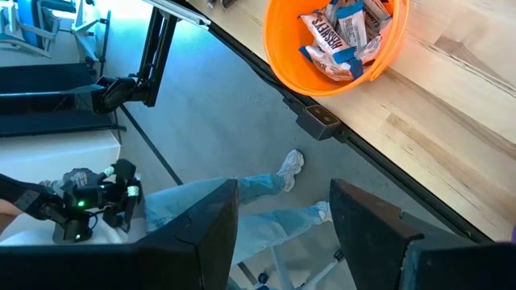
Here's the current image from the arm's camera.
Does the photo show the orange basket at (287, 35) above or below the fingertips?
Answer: Above
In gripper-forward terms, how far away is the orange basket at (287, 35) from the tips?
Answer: Around 26.2 cm
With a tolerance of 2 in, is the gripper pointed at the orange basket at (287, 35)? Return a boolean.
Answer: False
